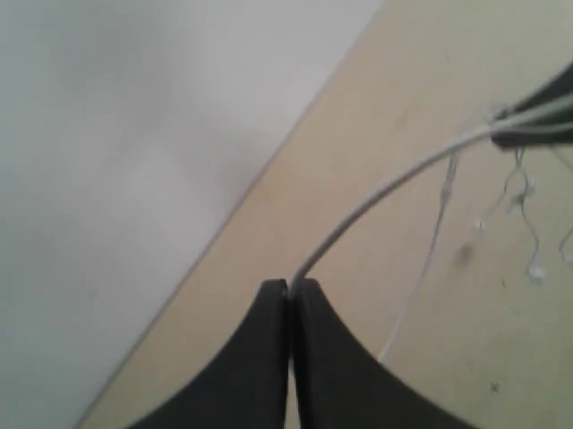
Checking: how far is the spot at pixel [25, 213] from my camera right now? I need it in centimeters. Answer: Maybe 37.4 centimetres.
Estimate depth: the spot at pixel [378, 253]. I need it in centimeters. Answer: The spot at pixel [378, 253] sits about 52.4 centimetres away.
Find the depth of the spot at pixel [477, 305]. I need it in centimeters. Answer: Approximately 46.1 centimetres.
